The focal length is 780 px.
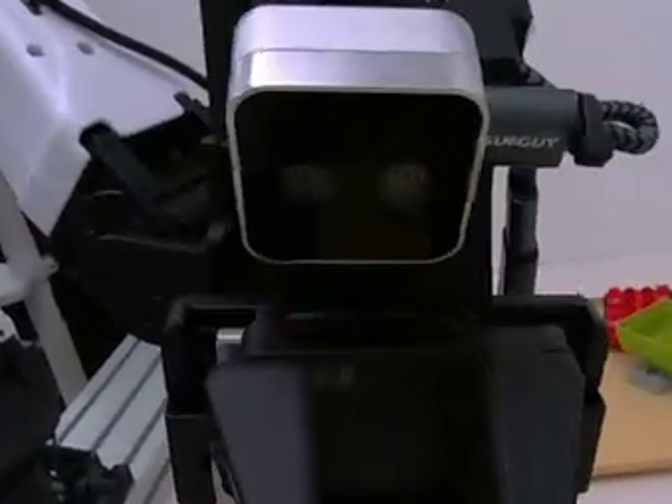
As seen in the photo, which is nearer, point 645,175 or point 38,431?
point 38,431

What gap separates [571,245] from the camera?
867 mm

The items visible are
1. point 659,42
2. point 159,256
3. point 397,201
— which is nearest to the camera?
point 397,201

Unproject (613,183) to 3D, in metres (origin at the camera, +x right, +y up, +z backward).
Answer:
(0.301, 0.073, -0.836)

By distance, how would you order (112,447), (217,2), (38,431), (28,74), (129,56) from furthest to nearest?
(112,447) > (38,431) > (129,56) > (28,74) > (217,2)

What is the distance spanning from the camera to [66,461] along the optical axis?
57.2 centimetres

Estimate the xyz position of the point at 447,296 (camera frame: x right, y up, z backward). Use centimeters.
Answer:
(2.5, -1.0, -17.5)

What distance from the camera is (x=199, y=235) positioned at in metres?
0.26

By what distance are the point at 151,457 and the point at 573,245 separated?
1.694ft

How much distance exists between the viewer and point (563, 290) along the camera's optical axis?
0.81m

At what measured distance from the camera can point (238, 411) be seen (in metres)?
0.14

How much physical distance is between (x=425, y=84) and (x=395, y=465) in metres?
0.09

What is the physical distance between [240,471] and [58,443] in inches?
22.49

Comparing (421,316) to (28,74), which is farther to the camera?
(28,74)

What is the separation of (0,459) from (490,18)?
0.39 metres

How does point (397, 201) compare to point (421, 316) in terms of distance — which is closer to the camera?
point (397, 201)

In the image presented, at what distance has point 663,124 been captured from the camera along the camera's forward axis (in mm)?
809

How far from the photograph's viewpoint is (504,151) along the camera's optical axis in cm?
14.4

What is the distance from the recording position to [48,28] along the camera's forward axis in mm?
288

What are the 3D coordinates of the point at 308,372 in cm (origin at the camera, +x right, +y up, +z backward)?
(-0.5, -2.4, -15.3)

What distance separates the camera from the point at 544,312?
6.96 inches

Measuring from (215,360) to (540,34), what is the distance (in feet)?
2.30

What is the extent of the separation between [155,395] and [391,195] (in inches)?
23.65
